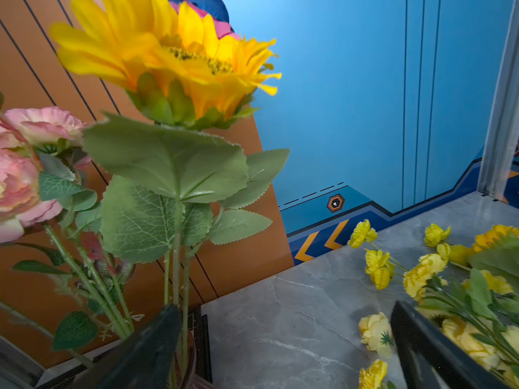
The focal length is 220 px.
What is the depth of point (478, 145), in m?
0.571
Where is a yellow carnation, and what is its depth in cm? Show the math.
Pixel: (363, 234)
Edge pixels: (347, 243), (371, 228)
Apparent span = √((371 − 347)² + (243 − 228)²) = 28 px
Physical span ≈ 5.6 cm
Distance from the camera = focal length × physical span / apparent span = 220 × 5.6 / 28 = 44.0 cm
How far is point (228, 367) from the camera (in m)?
0.381
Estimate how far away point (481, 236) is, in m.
0.388
